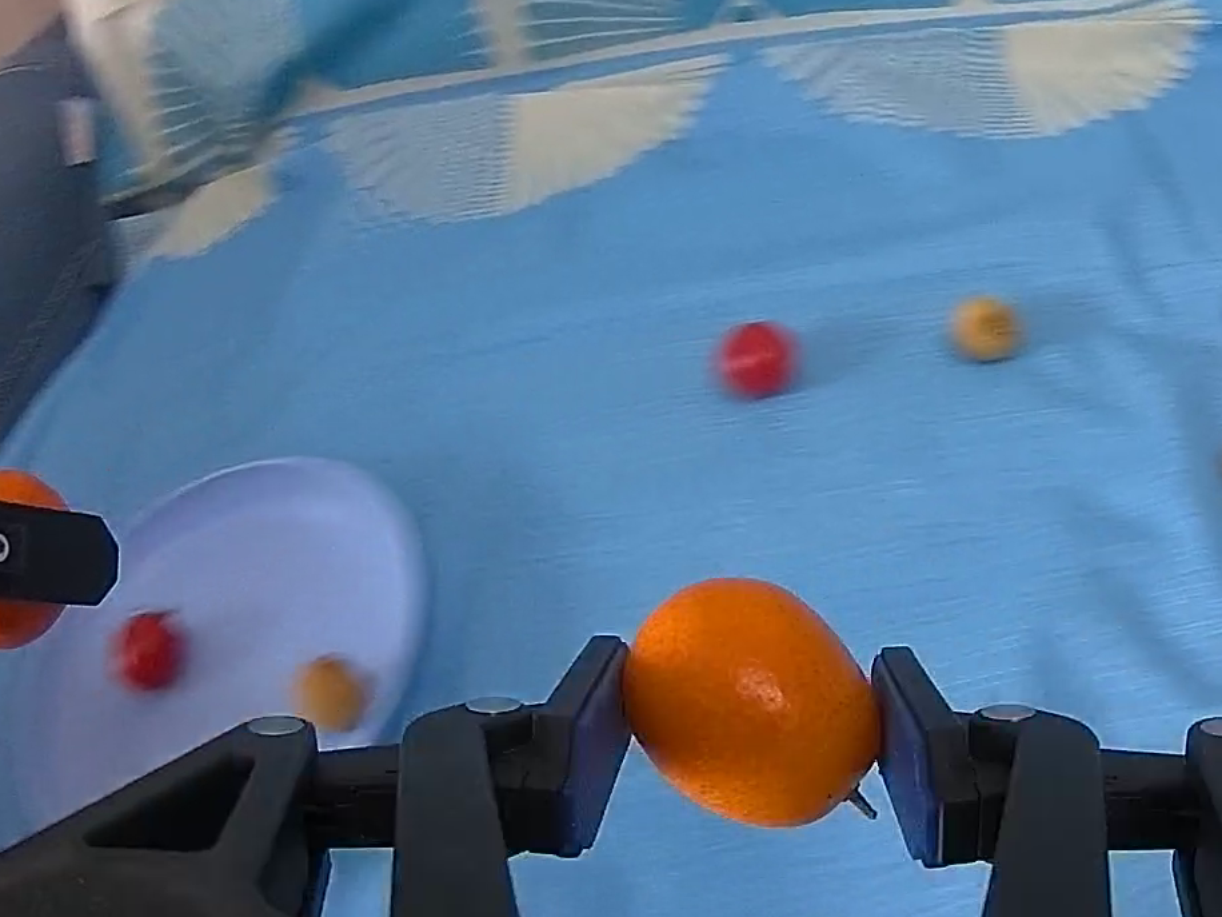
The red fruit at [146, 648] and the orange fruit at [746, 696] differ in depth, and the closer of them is the orange fruit.
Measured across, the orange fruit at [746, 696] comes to three centimetres.
